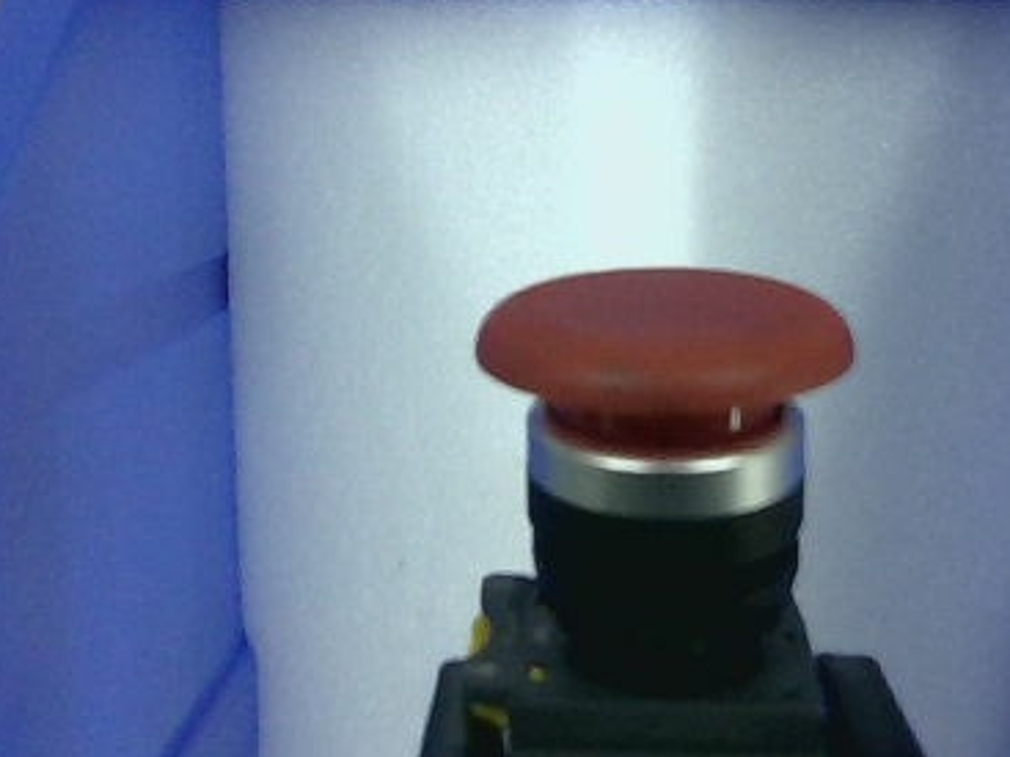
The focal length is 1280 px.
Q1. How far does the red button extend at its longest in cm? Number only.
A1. 4.0

